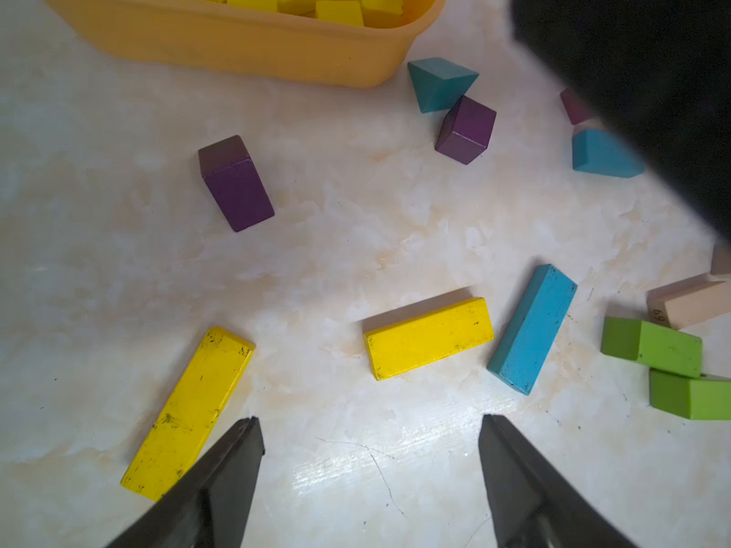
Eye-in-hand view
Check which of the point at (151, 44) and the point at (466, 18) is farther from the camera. the point at (466, 18)
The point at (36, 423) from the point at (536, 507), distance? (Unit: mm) roughly 252 mm
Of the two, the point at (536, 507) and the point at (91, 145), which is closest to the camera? the point at (536, 507)
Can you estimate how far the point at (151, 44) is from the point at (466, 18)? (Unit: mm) roughly 238 mm
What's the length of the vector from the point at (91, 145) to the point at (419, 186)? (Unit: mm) roughly 219 mm
